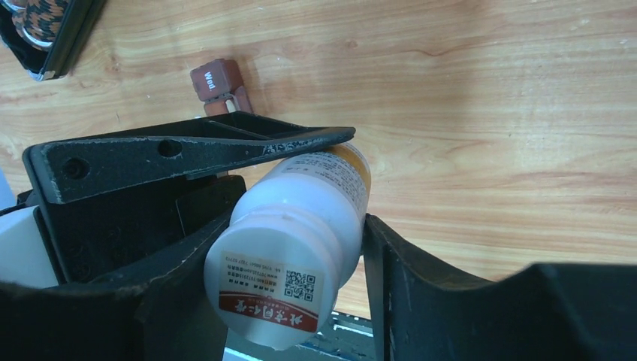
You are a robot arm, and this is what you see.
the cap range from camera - 3.5 inches
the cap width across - 1.5 inches
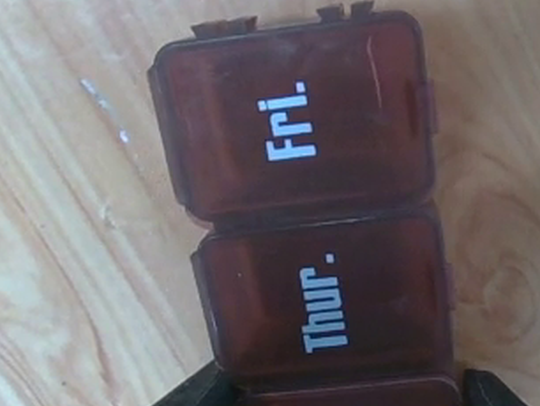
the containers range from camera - 4.5 inches
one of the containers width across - 1.1 inches
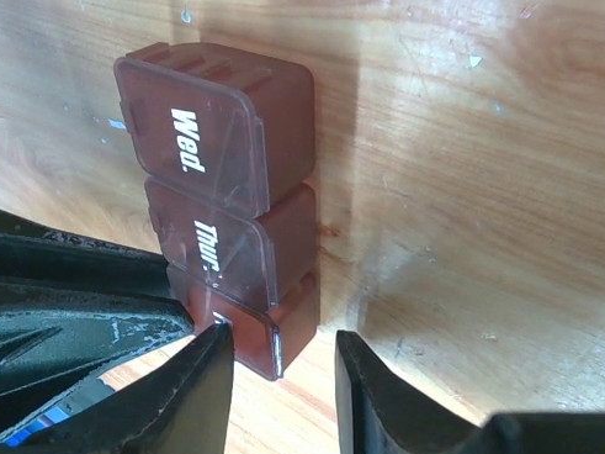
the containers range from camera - 4.0 inches
